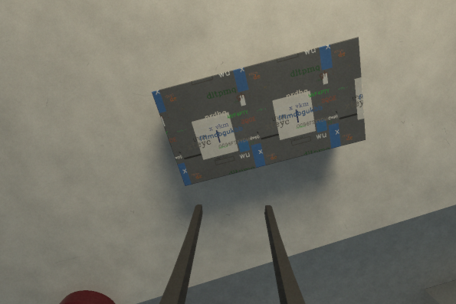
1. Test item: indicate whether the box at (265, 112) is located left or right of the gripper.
Right.
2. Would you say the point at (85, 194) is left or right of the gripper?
Left.
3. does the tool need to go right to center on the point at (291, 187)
Yep.
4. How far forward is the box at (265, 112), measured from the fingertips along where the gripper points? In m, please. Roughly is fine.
Roughly 0.10 m.
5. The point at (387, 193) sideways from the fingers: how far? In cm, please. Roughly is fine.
22 cm right.
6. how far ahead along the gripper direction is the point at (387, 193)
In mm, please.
Roughly 134 mm.
